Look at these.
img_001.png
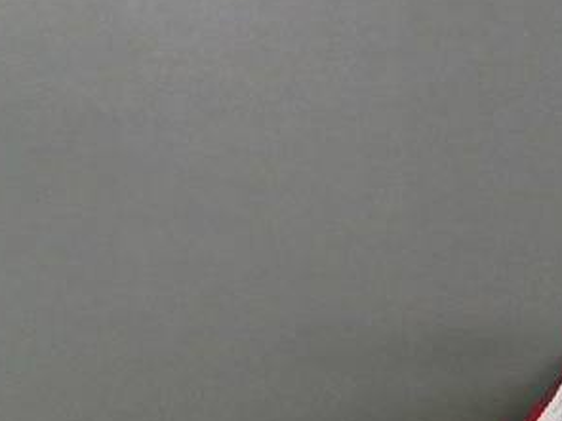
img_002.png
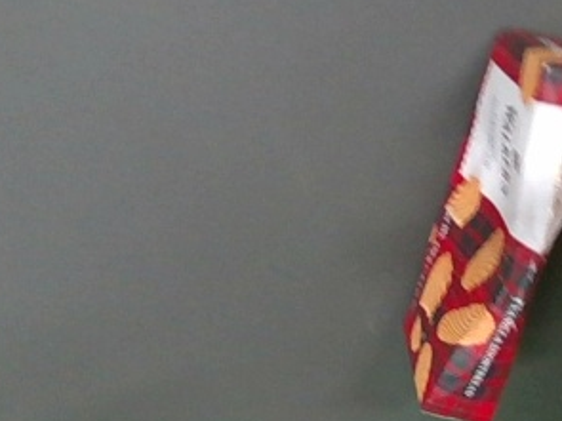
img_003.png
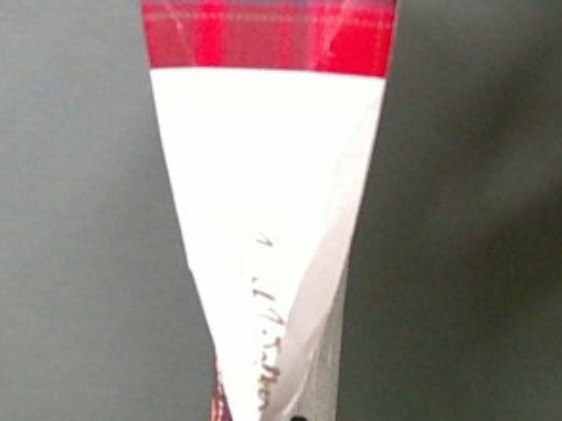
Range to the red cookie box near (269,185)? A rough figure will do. Roughly 13 centimeters.
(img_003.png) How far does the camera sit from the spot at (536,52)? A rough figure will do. Roughly 25 centimeters.
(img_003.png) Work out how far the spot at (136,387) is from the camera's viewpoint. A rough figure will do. Roughly 28 centimeters.
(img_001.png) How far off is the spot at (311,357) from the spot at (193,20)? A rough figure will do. Roughly 29 centimeters.
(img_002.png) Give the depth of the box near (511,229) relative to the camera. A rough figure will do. Roughly 38 centimeters.
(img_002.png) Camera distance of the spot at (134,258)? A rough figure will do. Roughly 51 centimeters.
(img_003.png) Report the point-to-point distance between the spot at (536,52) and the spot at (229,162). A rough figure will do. Roughly 16 centimeters.
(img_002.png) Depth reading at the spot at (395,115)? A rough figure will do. Roughly 46 centimeters.
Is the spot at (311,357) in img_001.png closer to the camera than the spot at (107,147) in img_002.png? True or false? False.
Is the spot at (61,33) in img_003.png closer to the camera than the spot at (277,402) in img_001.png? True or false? True.
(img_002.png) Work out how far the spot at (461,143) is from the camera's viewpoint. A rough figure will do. Roughly 46 centimeters.
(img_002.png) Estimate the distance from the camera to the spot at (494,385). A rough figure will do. Roughly 40 centimeters.
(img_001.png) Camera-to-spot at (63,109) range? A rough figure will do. Roughly 61 centimeters.
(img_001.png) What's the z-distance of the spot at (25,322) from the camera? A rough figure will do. Roughly 63 centimeters.
